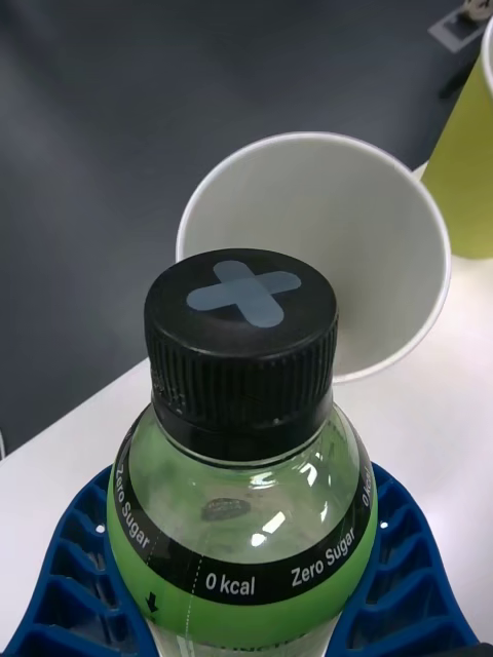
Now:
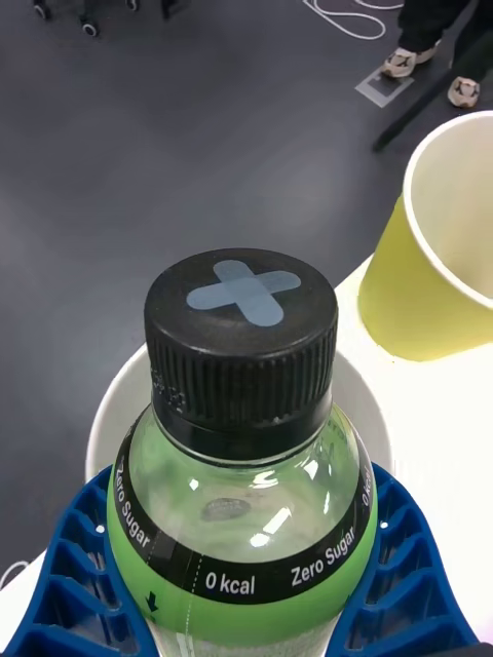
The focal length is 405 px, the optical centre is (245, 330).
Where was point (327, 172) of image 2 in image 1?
[387, 118]
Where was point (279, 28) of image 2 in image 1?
out of view
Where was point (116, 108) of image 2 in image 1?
[181, 43]
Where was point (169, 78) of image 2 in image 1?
[236, 14]
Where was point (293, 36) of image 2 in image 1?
out of view
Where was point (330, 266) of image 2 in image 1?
hidden
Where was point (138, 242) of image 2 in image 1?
[193, 176]
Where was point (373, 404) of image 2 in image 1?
[432, 223]
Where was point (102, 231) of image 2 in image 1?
[159, 163]
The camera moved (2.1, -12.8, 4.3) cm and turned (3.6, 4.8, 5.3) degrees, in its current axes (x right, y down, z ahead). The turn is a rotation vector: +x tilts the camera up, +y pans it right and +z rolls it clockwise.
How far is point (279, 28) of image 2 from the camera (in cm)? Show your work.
In image 1: out of view, so can't triangulate
Depth by eye: about 174.9 cm
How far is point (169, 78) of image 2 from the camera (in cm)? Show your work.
In image 1: (236, 14)
Lens distortion: small
Corrected for the turn = (236, 14) rotated by (-3.6, -4.8, -5.3) degrees = (176, 54)
Parallax in y = 54 - 78 = -24 px
Pixels from centre = 54 - 330 = -276 px
Depth = (focal length * move down - pixels from centre * move ahead) / parallax = (405 * (-12.8) - (-276) * 4.3) / (-24) = (-5184 - (-1186.8)) / (-24) = -3997.2 / (-24) = 166.5 cm
